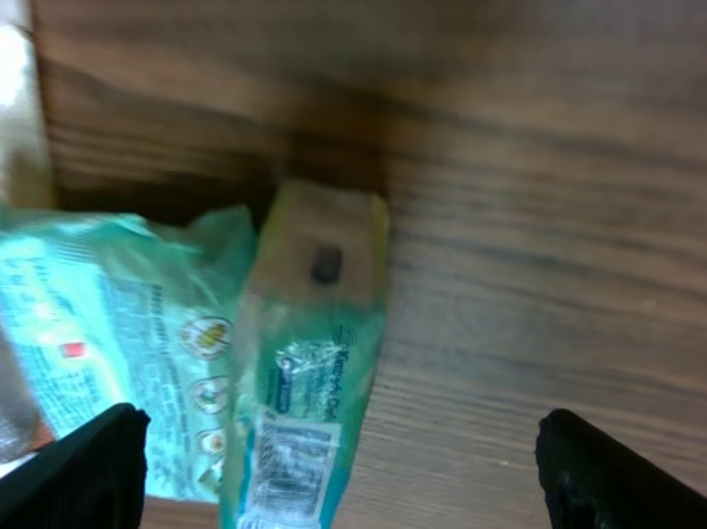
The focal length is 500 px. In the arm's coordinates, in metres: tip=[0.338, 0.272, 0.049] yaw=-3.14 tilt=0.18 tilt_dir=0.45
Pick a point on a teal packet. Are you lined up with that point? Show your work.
Teal packet: pixel (118, 284)
Spot straight below the gripper: (354, 429)
Gap right in the image ≈ -0.058 m
Gap up in the image ≈ 0.014 m
Image right, in the arm's axes = (cos(yaw), sin(yaw)) = (cos(-3.14), sin(-3.14)) = (-1.000, -0.002)
Image up, in the arm's axes = (-sin(yaw), cos(yaw)) = (0.002, -1.000)
Move = gap right × image right + gap up × image up = -0.058 × (-1.000, -0.002) + 0.014 × (0.002, -1.000) = (0.058, -0.014) m
Target = tip + move = (0.338, 0.272) + (0.058, -0.014) = (0.396, 0.258) m
Length of the move = √(0.058² + (-0.014)²) = 0.060 m
Lined up (within 0.02 m)? 0.060 ≥ 0.02, so no
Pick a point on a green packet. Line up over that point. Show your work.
Green packet: pixel (314, 306)
Spot straight below the gripper: (354, 429)
Gap right in the image ≈ -0.007 m
Gap up in the image ≈ 0.028 m
Image right, in the arm's axes = (cos(yaw), sin(yaw)) = (cos(-3.14), sin(-3.14)) = (-1.000, -0.002)
Image up, in the arm's axes = (-sin(yaw), cos(yaw)) = (0.002, -1.000)
Move = gap right × image right + gap up × image up = -0.007 × (-1.000, -0.002) + 0.028 × (0.002, -1.000) = (0.007, -0.028) m
Target = tip + move = (0.338, 0.272) + (0.007, -0.028) = (0.345, 0.244) m
Length of the move = √(0.007² + (-0.028)²) = 0.029 m
Lined up to begin with (within 0.02 m)? 0.029 ≥ 0.02, so no
